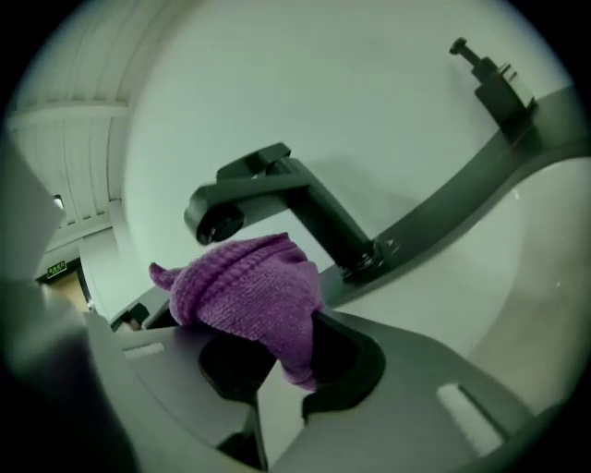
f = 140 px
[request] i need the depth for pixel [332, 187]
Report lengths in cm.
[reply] 19 cm
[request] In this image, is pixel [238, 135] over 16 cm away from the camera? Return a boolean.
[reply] true
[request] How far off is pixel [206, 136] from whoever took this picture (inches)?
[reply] 10 in
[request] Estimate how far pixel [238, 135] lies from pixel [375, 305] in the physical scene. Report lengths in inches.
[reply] 16 in
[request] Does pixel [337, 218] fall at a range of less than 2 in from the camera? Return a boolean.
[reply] false
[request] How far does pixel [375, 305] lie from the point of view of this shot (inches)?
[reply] 8 in
